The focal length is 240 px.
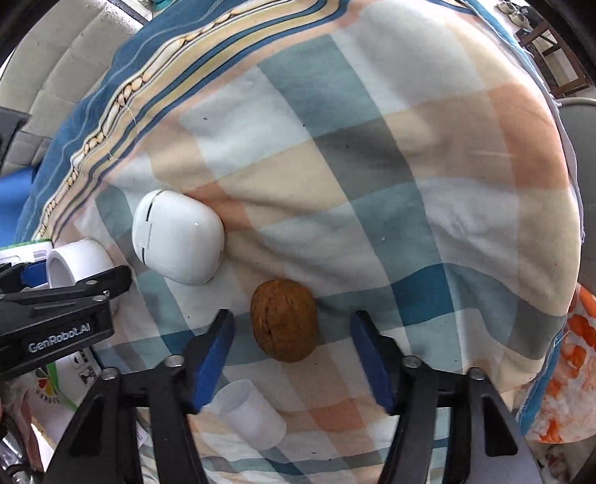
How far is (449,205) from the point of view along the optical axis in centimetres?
8.0

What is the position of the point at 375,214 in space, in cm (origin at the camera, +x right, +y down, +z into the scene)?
(3.2, -1.2, 9.5)

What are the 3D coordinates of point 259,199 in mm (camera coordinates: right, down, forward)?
(-16, -18, 100)

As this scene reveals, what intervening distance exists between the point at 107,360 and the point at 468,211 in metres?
0.29

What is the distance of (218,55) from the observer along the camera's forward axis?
71mm

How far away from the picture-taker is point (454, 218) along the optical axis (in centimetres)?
8.1

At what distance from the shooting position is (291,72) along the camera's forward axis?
7.2 centimetres

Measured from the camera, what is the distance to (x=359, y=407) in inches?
4.77

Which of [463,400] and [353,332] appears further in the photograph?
[353,332]

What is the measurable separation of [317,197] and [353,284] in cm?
4.4

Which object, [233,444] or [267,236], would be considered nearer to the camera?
[267,236]

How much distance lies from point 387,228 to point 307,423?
0.453 ft

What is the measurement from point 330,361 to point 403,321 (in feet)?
0.15

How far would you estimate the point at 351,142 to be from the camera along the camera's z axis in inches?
3.23

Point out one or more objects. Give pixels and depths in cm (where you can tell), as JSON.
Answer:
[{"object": "grey chair", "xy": [588, 184]}, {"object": "white earbud case", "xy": [177, 238], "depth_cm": 10.2}, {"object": "brown walnut", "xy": [284, 319], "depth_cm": 9.6}, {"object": "small white cylinder", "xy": [252, 413], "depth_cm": 11.0}]

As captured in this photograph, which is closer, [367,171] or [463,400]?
[463,400]

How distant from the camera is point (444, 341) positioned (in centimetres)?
10.6

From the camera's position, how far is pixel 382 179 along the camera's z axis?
8.7cm
